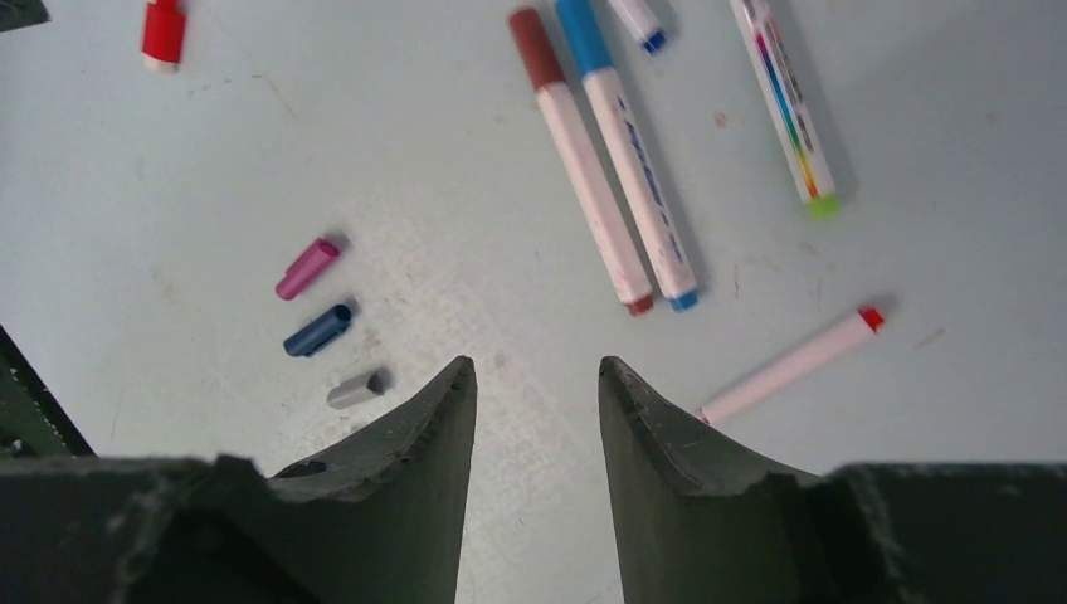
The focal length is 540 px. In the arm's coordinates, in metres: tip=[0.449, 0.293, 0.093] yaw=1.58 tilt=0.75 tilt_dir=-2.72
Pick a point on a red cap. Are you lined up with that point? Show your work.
Red cap: pixel (542, 78)
Where the gripper would land, going straight down: (606, 307)
Offset right in the image ≈ -0.021 m
Offset up in the image ≈ 0.088 m
Image right, in the arm's axes = (cos(yaw), sin(yaw)) = (cos(1.58), sin(1.58)) = (-0.009, 1.000)
Image up, in the arm's axes = (-sin(yaw), cos(yaw)) = (-1.000, -0.009)
Move = offset right · image right + offset up · image up = -0.021 · (-0.009, 1.000) + 0.088 · (-1.000, -0.009) = (-0.088, -0.022) m
Goal = tip + move = (0.449, 0.293) + (-0.088, -0.022) = (0.361, 0.271) m
Length of the move = √((-0.088)² + (-0.022)²) = 0.091 m
Lined up (within 0.02 m)? 0.091 ≥ 0.02, so no
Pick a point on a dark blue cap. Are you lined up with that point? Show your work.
Dark blue cap: pixel (324, 330)
Where the gripper would land, going straight down: (606, 307)
Offset right in the image ≈ -0.139 m
Offset up in the image ≈ -0.019 m
Image right, in the arm's axes = (cos(yaw), sin(yaw)) = (cos(1.58), sin(1.58)) = (-0.009, 1.000)
Image up, in the arm's axes = (-sin(yaw), cos(yaw)) = (-1.000, -0.009)
Move = offset right · image right + offset up · image up = -0.139 · (-0.009, 1.000) + (-0.019) · (-1.000, -0.009) = (0.020, -0.139) m
Goal = tip + move = (0.449, 0.293) + (0.020, -0.139) = (0.469, 0.154) m
Length of the move = √(0.020² + (-0.139)²) = 0.140 m
Lined up (within 0.02 m)? 0.140 ≥ 0.02, so no
